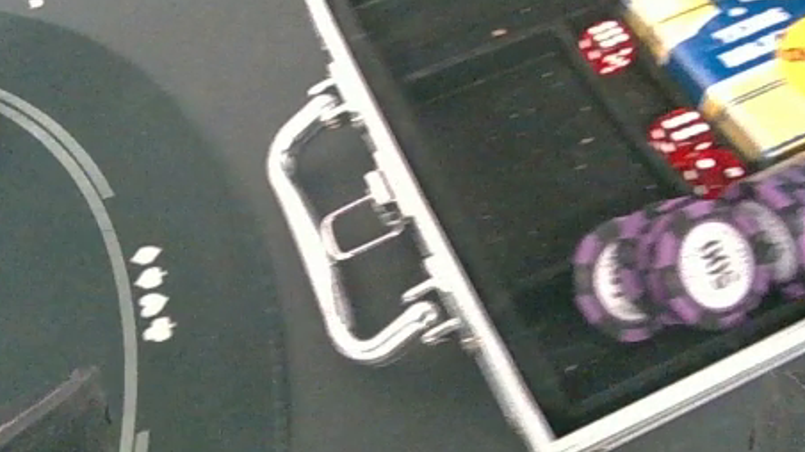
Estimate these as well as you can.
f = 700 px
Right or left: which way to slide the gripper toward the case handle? Left
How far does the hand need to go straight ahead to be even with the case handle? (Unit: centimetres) About 13.5 centimetres
